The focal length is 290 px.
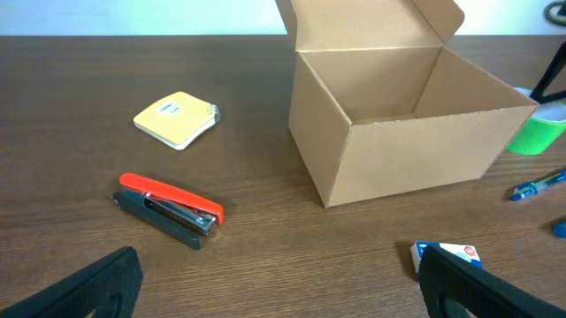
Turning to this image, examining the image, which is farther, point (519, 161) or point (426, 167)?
point (519, 161)

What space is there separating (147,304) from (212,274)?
50mm

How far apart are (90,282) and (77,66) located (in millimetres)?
492

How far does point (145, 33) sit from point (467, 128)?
55.9 cm

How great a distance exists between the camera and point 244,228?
0.856 ft

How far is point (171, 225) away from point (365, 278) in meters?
0.17

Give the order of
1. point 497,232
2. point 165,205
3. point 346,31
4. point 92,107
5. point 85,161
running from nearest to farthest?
1. point 165,205
2. point 497,232
3. point 85,161
4. point 346,31
5. point 92,107

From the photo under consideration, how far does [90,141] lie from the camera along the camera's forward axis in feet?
1.07

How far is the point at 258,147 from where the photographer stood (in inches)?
13.38

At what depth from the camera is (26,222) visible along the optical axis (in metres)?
0.25

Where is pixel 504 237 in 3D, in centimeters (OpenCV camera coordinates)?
(21.5, 7.5, 27.5)

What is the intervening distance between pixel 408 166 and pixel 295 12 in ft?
0.72

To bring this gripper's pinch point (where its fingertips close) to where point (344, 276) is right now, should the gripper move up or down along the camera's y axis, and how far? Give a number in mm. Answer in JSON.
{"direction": "down", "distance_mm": 62}

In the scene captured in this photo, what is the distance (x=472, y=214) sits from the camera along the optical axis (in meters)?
0.29

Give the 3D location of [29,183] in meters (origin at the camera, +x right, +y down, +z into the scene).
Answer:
(-0.249, 0.023, 0.278)

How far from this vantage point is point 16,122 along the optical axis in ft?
1.11

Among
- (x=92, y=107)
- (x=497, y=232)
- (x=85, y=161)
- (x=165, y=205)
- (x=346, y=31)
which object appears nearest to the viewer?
(x=165, y=205)

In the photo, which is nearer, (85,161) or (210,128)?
(85,161)

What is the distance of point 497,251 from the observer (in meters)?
0.26

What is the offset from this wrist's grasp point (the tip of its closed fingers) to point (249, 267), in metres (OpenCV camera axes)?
(-0.027, 0.055, 0.140)

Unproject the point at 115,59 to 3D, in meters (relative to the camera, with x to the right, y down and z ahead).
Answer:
(-0.275, -0.164, 0.466)

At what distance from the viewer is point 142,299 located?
0.21 meters

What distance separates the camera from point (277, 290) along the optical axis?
0.23 metres

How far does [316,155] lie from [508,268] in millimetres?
198

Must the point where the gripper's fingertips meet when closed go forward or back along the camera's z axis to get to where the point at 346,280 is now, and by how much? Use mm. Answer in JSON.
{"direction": "forward", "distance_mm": 139}

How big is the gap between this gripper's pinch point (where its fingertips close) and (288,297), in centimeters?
14.6
